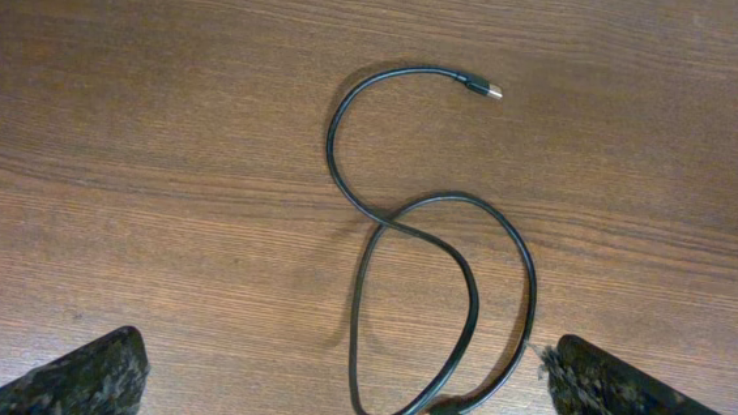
> what is distance of the point at x=290, y=116 to the camera
(Unit: centimetres) Digits only.
34.0
> Give the 3D distance separating the point at x=290, y=116 and the point at x=528, y=383. (Unit: centimetres) Digits only.
27.3
> what depth is the point at x=469, y=221 at
(Unit: centimetres) Digits only.
33.3
> camera to the point at x=528, y=383 distance pls
(Unit: centimetres) Digits only.
31.5
> Straight-line distance, the point at x=536, y=338 to the point at x=678, y=171, in centimetres? Digits only.
18.4
